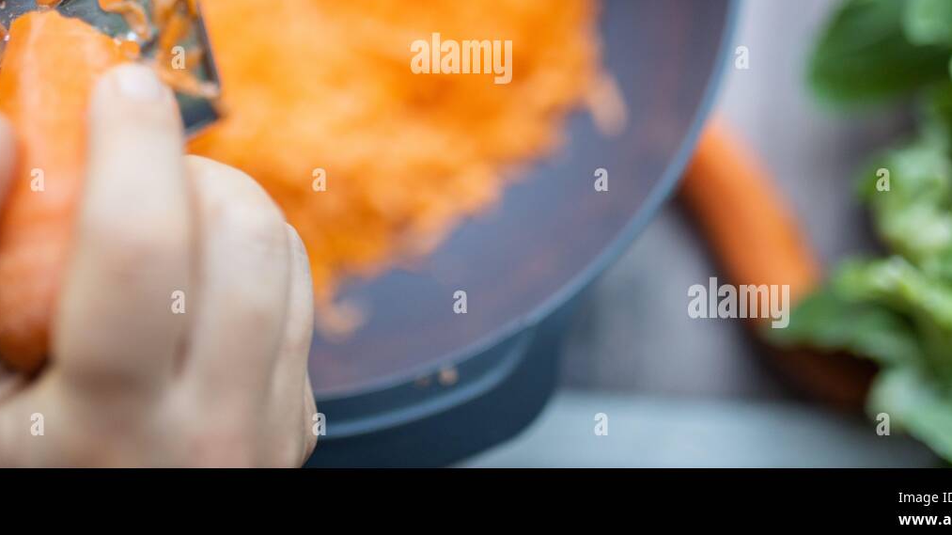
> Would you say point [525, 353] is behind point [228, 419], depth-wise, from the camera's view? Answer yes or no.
Yes.
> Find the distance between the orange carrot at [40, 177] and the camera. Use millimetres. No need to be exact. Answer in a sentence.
The orange carrot at [40, 177] has a depth from the camera of 354 millimeters.
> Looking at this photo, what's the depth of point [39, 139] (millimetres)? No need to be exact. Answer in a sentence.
The z-distance from the camera to point [39, 139] is 356 millimeters.
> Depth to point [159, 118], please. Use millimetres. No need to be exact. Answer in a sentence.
Looking through the camera, point [159, 118] is about 343 millimeters away.
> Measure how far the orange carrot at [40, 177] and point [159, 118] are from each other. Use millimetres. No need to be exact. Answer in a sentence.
The estimated distance from point [159, 118] to the orange carrot at [40, 177] is 38 millimeters.
